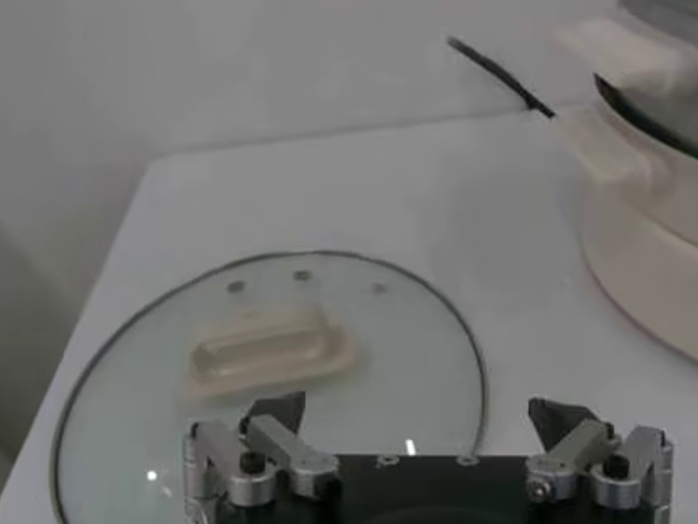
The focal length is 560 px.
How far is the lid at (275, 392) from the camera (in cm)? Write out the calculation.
True size ≈ 27.9 cm
Edge pixels: (55, 495), (455, 309)
Size in the image = √((455 − 55)² + (495 − 309)²) = 441 px
Depth = focal length × true size ÷ size in the image = 560 × 27.9 ÷ 441 = 35.4 cm
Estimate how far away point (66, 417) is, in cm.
36.0
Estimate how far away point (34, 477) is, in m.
0.332
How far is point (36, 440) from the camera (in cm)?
35.2
